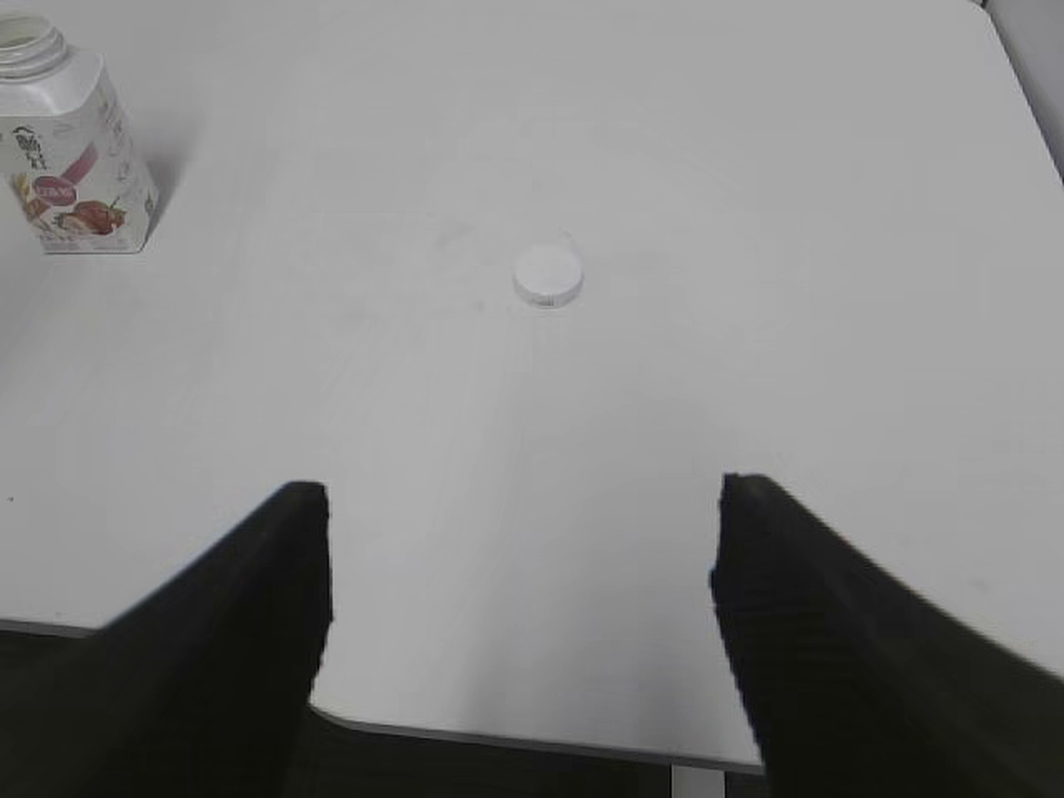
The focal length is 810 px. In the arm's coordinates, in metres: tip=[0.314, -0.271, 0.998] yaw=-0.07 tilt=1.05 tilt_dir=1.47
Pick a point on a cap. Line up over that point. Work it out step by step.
Cap: pixel (547, 276)
Going straight down, the gripper lands at: (496, 794)
Offset right in the picture ≈ 0.028 m
Offset up in the picture ≈ 0.258 m
Picture right, in the arm's axes = (cos(yaw), sin(yaw)) = (cos(-0.07), sin(-0.07)) = (0.998, -0.070)
Picture up, in the arm's axes = (-sin(yaw), cos(yaw)) = (0.070, 0.998)
Move = offset right * picture right + offset up * picture up = 0.028 * (0.998, -0.070) + 0.258 * (0.070, 0.998) = (0.046, 0.256) m
Goal = tip + move = (0.314, -0.271) + (0.046, 0.256) = (0.360, -0.015) m
Length of the move = sqrt(0.046^2 + 0.256^2) = 0.260 m
Lined up before the move (within 0.02 m)? 0.260 >= 0.02, so no
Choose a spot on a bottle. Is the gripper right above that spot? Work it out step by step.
Bottle: pixel (72, 158)
Going straight down, the gripper lands at: (496, 794)
Offset right in the picture ≈ -0.207 m
Offset up in the picture ≈ 0.271 m
Picture right, in the arm's axes = (cos(yaw), sin(yaw)) = (cos(-0.07), sin(-0.07)) = (0.998, -0.070)
Picture up, in the arm's axes = (-sin(yaw), cos(yaw)) = (0.070, 0.998)
Move = offset right * picture right + offset up * picture up = -0.207 * (0.998, -0.070) + 0.271 * (0.070, 0.998) = (-0.188, 0.285) m
Goal = tip + move = (0.314, -0.271) + (-0.188, 0.285) = (0.126, 0.014) m
Length of the move = sqrt((-0.188)^2 + 0.285^2) = 0.341 m
Lined up (within 0.02 m)? 0.341 >= 0.02, so no
